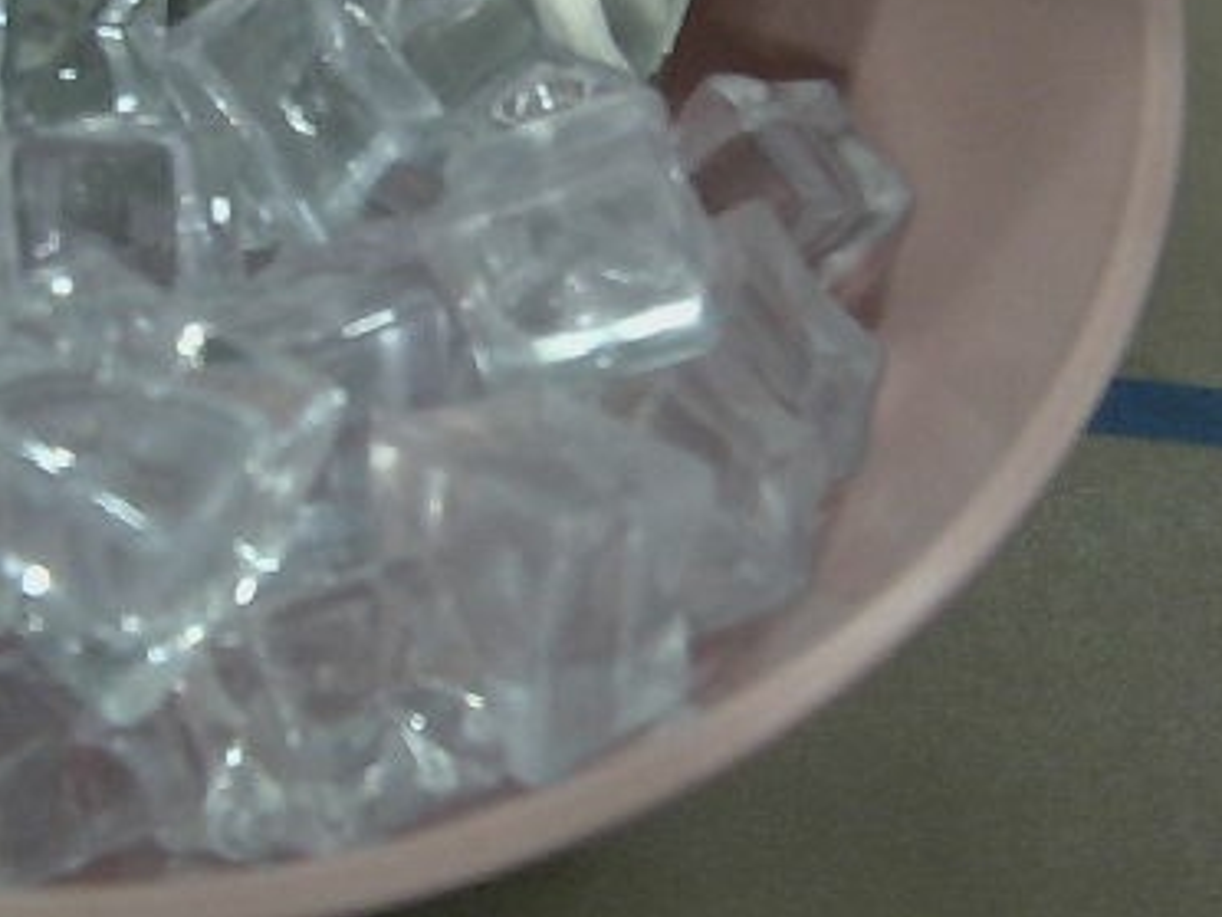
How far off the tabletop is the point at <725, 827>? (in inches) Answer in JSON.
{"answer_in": 0.0}
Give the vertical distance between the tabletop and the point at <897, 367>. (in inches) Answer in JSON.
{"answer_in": 2.5}
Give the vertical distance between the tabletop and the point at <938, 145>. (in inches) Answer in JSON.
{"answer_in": 2.5}
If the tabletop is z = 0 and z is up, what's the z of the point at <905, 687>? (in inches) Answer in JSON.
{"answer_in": 0.0}
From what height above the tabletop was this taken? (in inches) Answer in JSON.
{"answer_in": 7.8}
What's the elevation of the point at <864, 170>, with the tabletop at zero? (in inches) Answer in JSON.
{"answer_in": 2.3}
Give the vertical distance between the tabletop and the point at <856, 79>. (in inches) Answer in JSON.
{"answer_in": 2.2}
